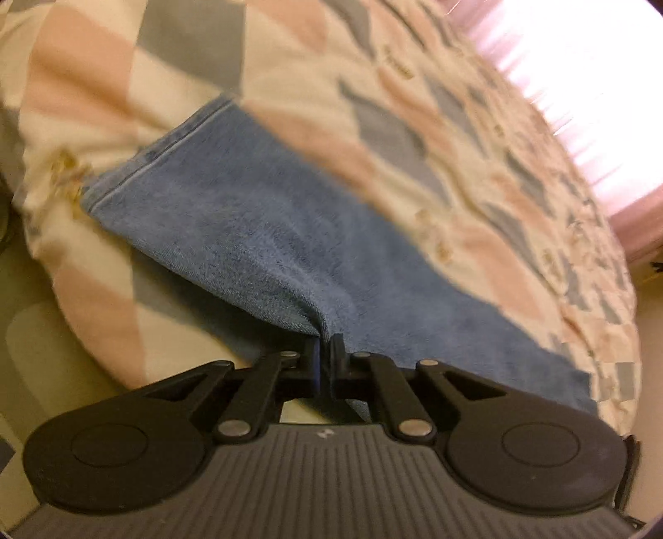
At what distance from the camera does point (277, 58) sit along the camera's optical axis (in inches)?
11.43

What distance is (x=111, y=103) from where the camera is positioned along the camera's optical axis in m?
0.20

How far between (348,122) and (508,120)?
2.218ft

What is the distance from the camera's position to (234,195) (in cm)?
21.6

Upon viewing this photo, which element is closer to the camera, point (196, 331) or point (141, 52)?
point (196, 331)

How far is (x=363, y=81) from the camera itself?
1.150 ft

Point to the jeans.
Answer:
(257, 232)

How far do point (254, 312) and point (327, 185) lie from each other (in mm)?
141

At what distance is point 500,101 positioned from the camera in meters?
0.73

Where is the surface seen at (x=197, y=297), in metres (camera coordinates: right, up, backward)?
(-0.079, -0.019, -0.180)

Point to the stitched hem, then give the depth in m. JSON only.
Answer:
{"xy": [166, 141], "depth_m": 0.210}

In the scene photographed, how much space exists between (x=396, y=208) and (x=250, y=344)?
199 millimetres

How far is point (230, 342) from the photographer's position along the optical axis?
6.97 inches

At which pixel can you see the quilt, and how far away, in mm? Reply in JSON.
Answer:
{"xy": [394, 104], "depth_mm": 378}

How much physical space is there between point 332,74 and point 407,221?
0.652 feet

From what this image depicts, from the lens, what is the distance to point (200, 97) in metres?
0.25

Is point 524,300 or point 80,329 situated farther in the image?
point 524,300

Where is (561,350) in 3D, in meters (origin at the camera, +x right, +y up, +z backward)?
(0.401, -0.144, -0.396)

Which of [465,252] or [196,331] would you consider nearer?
[196,331]

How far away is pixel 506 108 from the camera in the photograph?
2.410 feet
